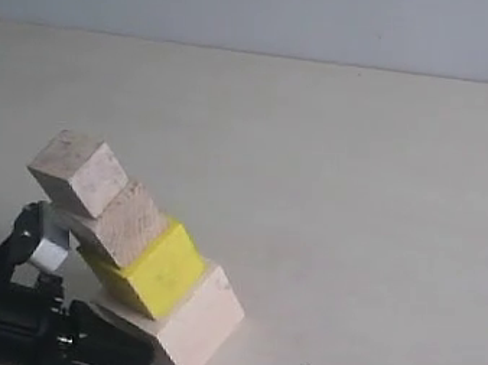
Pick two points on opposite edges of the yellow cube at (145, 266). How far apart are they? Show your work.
Physical size ≈ 7.6 cm
Opposite edges: (107, 289), (191, 241)
Size in the image = sqrt((191 - 107)^2 + (289 - 241)^2) = 97 px
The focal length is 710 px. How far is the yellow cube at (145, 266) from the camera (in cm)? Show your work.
Depth = focal length * physical size / size in the image = 710 * 7.6 / 97 = 55.6 cm
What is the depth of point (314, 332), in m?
0.629
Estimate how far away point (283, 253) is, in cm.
68.7
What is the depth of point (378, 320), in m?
0.624
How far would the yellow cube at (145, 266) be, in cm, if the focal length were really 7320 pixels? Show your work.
Depth = focal length * physical size / size in the image = 7320 * 7.6 / 97 = 573.5 cm
